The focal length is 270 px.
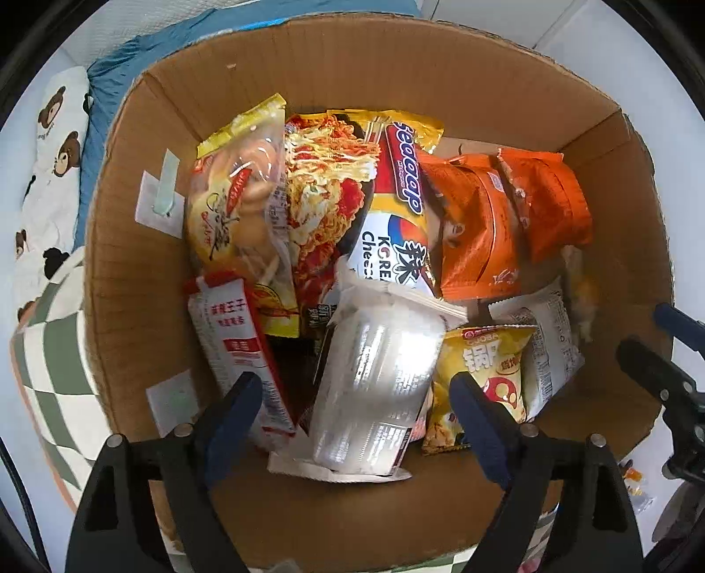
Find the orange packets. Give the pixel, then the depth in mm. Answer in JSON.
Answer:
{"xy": [507, 221], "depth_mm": 146}

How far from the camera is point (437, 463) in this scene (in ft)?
0.494

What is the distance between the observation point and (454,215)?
15.3 cm

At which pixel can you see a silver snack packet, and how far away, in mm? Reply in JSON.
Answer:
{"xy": [379, 379], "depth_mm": 108}

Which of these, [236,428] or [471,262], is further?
[471,262]

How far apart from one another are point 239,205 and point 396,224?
0.083 meters

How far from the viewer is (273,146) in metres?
0.121

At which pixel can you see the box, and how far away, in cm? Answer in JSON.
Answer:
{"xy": [132, 273], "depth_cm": 10.1}

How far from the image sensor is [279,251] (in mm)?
131

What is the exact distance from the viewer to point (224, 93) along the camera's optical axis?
4.14 inches

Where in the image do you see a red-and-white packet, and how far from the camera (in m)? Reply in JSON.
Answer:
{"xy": [240, 353], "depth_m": 0.125}

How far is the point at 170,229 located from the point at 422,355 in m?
0.155

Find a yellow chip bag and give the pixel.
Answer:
(480,379)

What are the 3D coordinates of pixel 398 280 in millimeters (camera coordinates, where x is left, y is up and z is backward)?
(-22, 10, -136)

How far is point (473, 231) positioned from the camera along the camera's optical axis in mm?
145

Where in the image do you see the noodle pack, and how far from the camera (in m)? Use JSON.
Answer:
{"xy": [388, 203], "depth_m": 0.134}

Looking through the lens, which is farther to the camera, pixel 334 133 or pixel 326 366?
pixel 334 133

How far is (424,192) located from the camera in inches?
6.47

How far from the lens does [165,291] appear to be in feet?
0.416

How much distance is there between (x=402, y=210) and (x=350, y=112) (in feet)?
0.244

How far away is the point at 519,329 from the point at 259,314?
155mm

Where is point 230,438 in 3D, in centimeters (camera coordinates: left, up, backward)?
(4.3, -4.8, -7.7)
